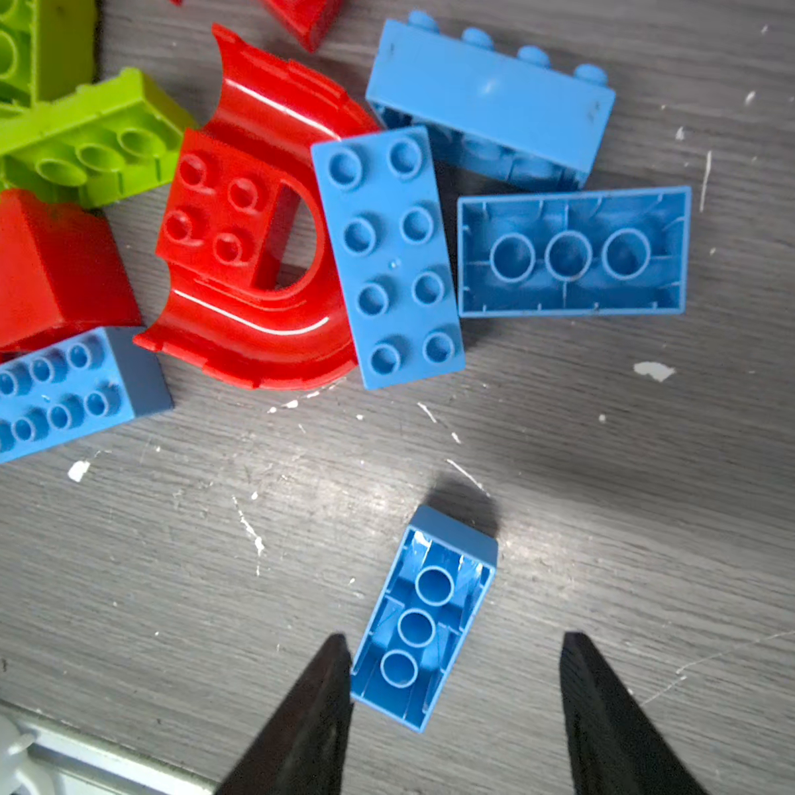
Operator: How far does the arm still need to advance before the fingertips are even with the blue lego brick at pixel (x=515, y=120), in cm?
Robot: About 7.6 cm
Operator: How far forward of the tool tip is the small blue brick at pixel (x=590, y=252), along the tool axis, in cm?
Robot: About 7.0 cm
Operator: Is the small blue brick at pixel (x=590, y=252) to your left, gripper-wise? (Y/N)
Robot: N
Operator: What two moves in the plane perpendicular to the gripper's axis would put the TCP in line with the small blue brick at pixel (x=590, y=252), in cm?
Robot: 3.9 cm right, then 6.6 cm up
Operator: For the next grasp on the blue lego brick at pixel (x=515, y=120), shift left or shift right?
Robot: Right
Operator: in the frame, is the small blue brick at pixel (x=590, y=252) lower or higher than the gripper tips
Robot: Higher
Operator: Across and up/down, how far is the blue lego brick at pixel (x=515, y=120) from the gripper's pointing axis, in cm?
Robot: 1.6 cm right, then 9.7 cm up
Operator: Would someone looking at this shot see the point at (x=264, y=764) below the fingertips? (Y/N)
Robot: Y
